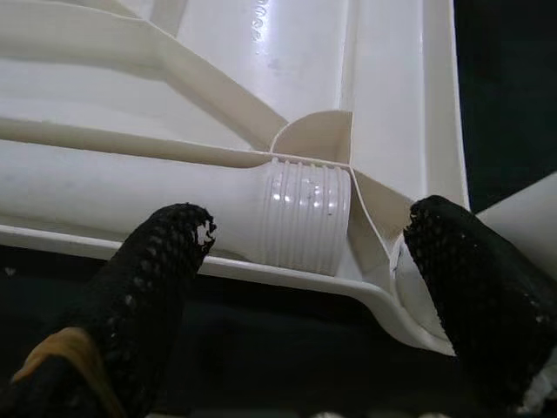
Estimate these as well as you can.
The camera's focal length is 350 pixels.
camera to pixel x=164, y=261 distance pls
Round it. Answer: It's about 7 cm away.
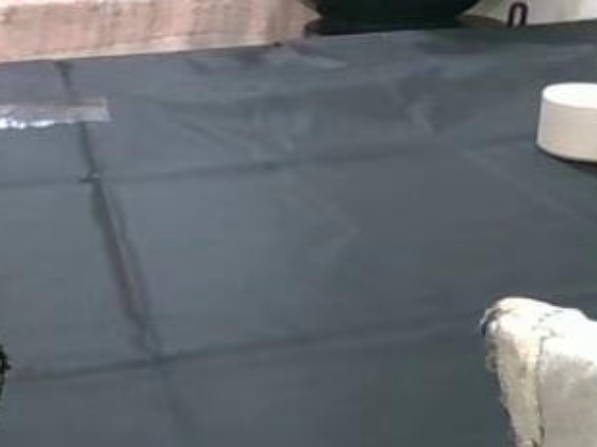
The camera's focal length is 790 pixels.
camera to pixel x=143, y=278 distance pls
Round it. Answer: It's about 34 cm away.
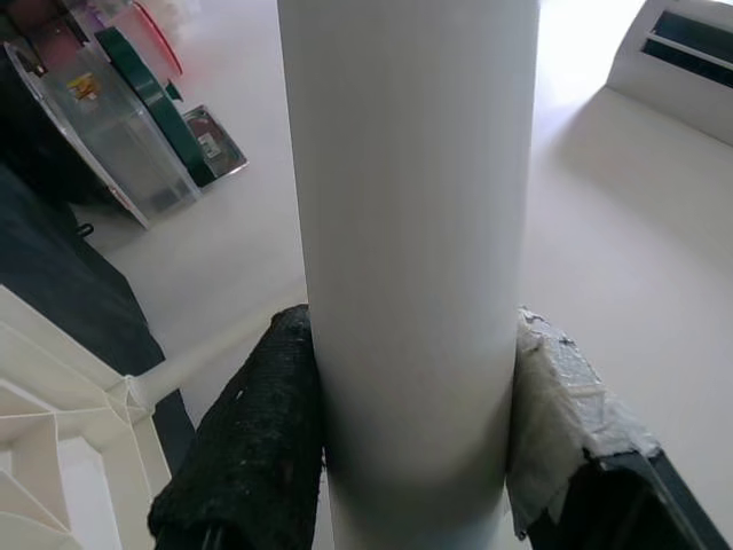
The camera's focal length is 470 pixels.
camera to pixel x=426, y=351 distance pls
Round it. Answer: It's about 6 cm away.
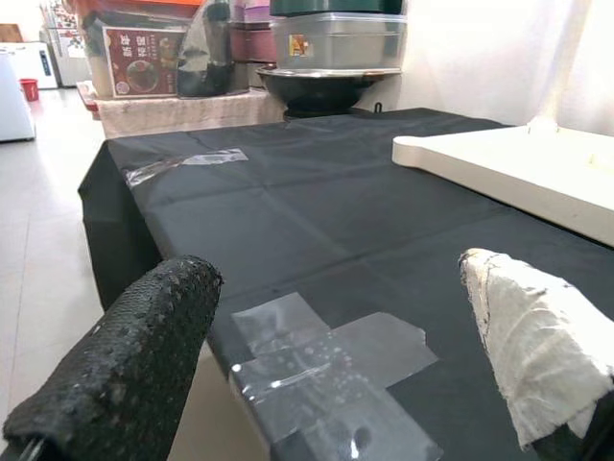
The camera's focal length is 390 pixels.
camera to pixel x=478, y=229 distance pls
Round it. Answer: It's about 41 cm away.
